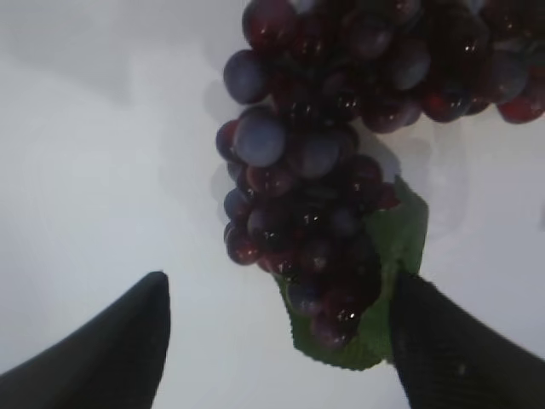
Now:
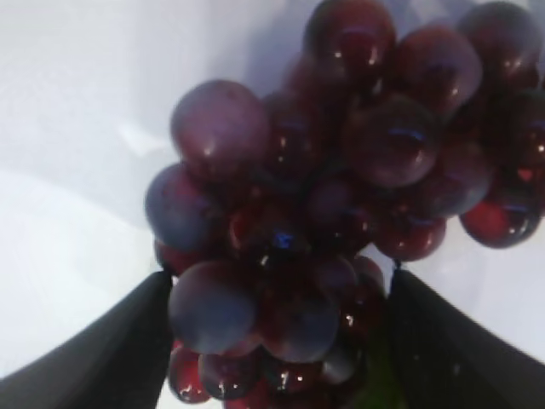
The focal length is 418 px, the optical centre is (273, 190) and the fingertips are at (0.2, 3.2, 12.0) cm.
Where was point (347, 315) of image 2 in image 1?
[355, 184]
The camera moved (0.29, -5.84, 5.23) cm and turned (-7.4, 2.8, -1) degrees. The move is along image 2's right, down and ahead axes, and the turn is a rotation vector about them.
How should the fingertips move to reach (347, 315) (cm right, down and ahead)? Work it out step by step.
Same point in image 1: (355, 184)
Lens distortion: small
Corrected for the turn = (355, 184) rotated by (7.4, -2.8, 1) degrees = (335, 131)
Shift in y = 131 − 315 = -184 px
Pixels from centre = 131 − 190 = -59 px
Depth = (focal length × move down − pixels from centre × move ahead) ÷ shift = (418 × (-5.84) − (-59) × 5.23) ÷ (-184) = (-2441.12 − (-308.57)) ÷ (-184) = -2132.55 ÷ (-184) = 11.6 cm
Right of the camera = (x − centre x) × depth ÷ focal length = (347 − 273) × 11.6 ÷ 418 = 2.1 cm
Down from the camera = (y − centre y) × depth ÷ focal length = (315 − 190) × 11.6 ÷ 418 = 3.5 cm
Offset = (right, down, depth) − fingertips = (2.1, 3.5, 11.6) − (0.2, 3.2, 12.0) = (1.9, 0.3, -0.4) cm
Is that point where the fingertips would close? yes
